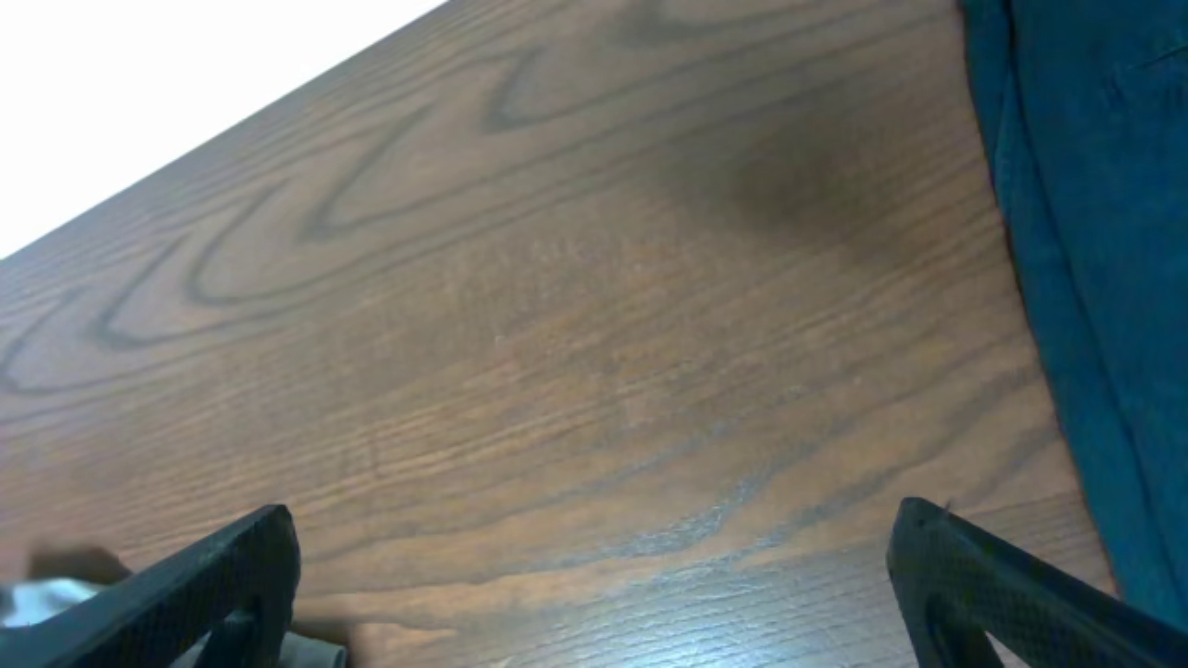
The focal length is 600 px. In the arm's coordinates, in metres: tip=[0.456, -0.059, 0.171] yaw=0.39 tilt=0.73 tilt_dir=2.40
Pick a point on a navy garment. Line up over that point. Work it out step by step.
Navy garment: at (1079, 62)
Where the gripper would land: (736, 498)
Error right in the image ≈ 0.141 m
Error up in the image ≈ 0.168 m
Image right, in the arm's axes = (cos(yaw), sin(yaw)) = (cos(0.39), sin(0.39)) = (0.925, 0.380)
Image up, in the arm's axes = (-sin(yaw), cos(yaw)) = (-0.380, 0.925)
Move = error right · image right + error up · image up = 0.141 · (0.925, 0.380) + 0.168 · (-0.380, 0.925) = (0.067, 0.209) m
Goal = tip + move = (0.456, -0.059) + (0.067, 0.209) = (0.523, 0.150) m
Distance to move = √(0.067² + 0.209²) = 0.219 m
Lined up before moving (within 0.02 m)? 0.219 ≥ 0.02, so no
